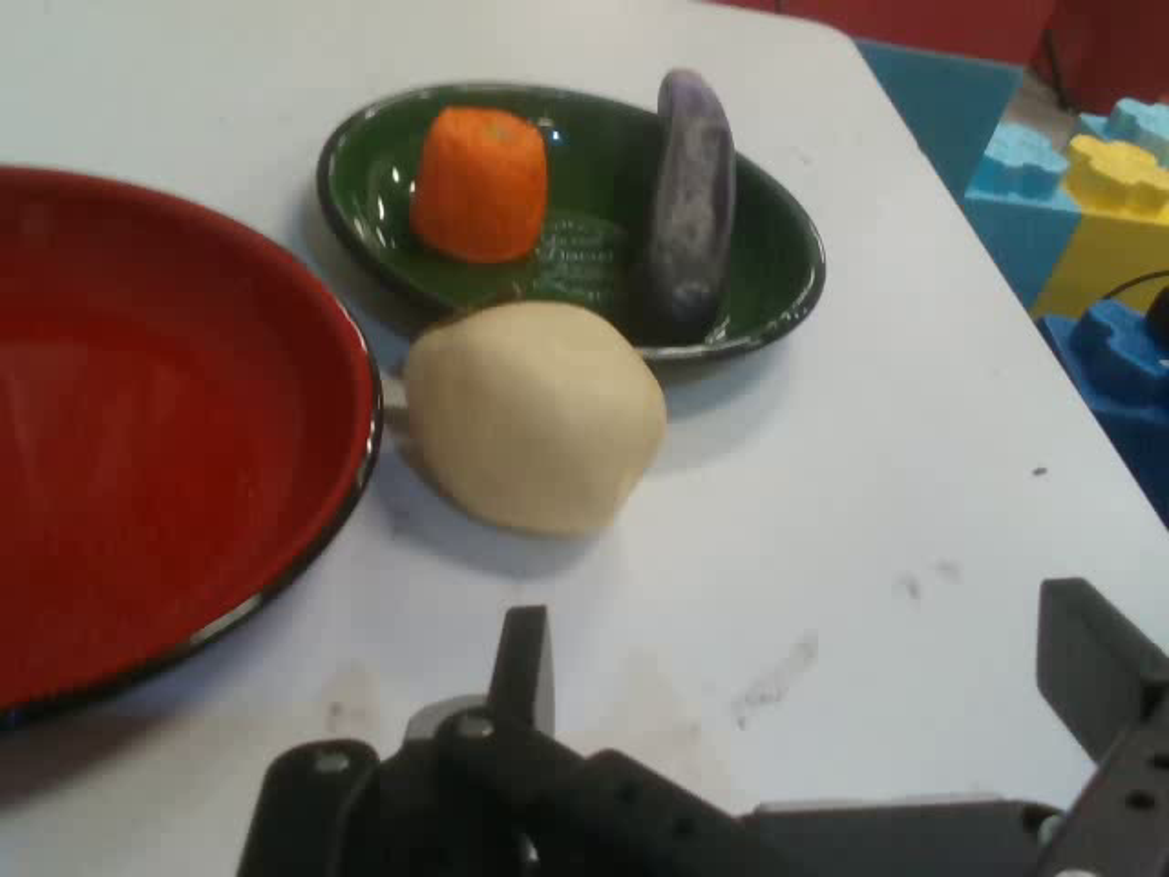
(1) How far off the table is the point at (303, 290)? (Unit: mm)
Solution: 46 millimetres.
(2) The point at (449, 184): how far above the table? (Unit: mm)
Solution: 37 millimetres.
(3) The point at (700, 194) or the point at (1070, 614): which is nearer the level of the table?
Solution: The point at (700, 194).
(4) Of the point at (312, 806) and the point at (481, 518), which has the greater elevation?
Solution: The point at (312, 806).
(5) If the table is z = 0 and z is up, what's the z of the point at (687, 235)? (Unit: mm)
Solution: 42 millimetres.
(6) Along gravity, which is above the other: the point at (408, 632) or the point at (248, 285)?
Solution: The point at (248, 285).
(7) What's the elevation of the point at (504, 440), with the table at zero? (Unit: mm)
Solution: 45 millimetres.
